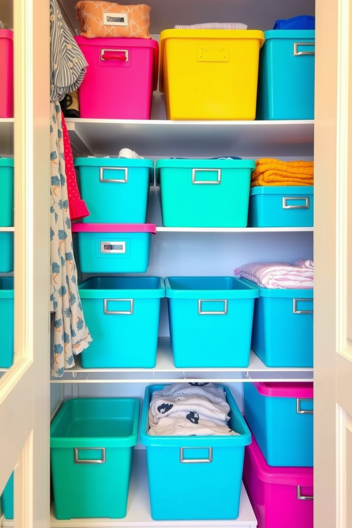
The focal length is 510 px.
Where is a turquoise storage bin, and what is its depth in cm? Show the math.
Position in the image: (194, 469)
Endpoints: (189, 520), (223, 387)
Size in pixels = √((223 − 189)² + (520 − 387)²) = 137 px
True size ≈ 40.6 cm
Distance from the camera = focal length × true size / size in pixels = 510 × 40.6 / 137 = 151.1 cm
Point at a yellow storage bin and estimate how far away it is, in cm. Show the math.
Position in the image: (210, 73)
Endpoints: (160, 73), (257, 73)
Size in pixels = 257 − 160 = 97 px
True size ≈ 28.5 cm
Distance from the camera = focal length × true size / size in pixels = 510 × 28.5 / 97 = 149.8 cm
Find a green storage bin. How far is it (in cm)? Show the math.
Position in the image: (93, 456)
Endpoints: (83, 516), (103, 398)
Size in pixels = √((103 − 83)² + (516 − 398)²) = 120 px
True size ≈ 35.8 cm
Distance from the camera = focal length × true size / size in pixels = 510 × 35.8 / 120 = 152.2 cm
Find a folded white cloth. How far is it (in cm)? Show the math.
Position in the image: (189, 411)
Endpoints: (149, 411), (229, 410)
Size in pixels = √((229 − 149)² + (411 − 410)²) = 80 px
True size ≈ 26.3 cm
Distance from the camera = focal length × true size / size in pixels = 510 × 26.3 / 80 = 167.7 cm
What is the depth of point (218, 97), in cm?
152.4
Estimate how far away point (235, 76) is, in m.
1.515
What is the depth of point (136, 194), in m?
1.563
